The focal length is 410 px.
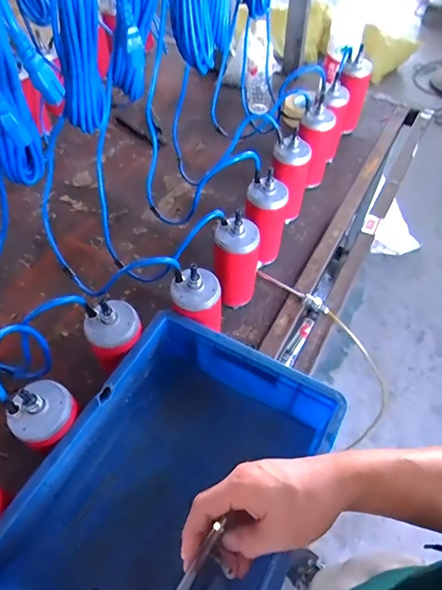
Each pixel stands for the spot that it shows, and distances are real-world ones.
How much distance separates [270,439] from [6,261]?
2.070ft

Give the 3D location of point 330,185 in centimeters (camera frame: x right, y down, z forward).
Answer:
(25.7, -25.7, 96.0)

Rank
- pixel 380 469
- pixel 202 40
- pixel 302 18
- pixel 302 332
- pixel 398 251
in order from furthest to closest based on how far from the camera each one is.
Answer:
1. pixel 398 251
2. pixel 302 332
3. pixel 302 18
4. pixel 202 40
5. pixel 380 469

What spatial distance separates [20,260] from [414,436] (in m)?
1.308

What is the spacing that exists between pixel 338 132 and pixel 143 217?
1.771 ft

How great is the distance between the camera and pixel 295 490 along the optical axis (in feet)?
1.156

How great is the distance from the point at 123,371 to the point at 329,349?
1.125 meters

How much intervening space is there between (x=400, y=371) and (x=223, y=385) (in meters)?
1.145

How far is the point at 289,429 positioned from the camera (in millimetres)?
621

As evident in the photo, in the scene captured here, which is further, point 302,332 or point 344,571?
point 302,332

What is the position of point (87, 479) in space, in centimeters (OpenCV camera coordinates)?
(-18.2, 25.0, 55.5)

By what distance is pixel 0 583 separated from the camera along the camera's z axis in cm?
46.1

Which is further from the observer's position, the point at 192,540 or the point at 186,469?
the point at 186,469

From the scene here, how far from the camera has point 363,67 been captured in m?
0.986

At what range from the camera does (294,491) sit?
1.155ft

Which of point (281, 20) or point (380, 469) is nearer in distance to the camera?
point (380, 469)

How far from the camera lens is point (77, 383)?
694mm

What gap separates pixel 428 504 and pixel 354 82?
1.013 metres

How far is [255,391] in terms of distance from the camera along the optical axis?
630 millimetres

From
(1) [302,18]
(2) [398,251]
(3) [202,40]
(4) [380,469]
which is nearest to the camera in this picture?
(4) [380,469]

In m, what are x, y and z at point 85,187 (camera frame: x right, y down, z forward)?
(-0.332, -0.263, 1.003)

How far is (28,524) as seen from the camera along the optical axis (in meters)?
0.508

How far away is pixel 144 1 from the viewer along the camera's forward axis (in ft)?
1.811
